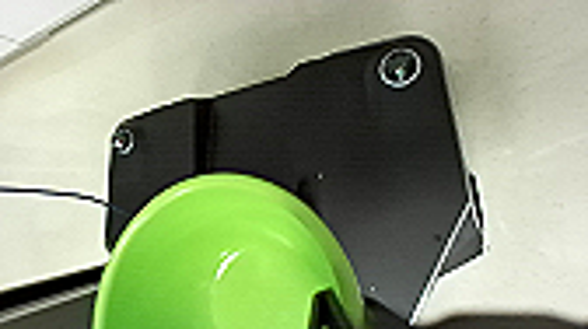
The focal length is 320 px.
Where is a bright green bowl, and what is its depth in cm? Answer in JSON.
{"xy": [229, 257], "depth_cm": 17.9}
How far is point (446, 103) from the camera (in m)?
0.411
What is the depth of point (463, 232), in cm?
39.6
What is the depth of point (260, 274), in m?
0.174
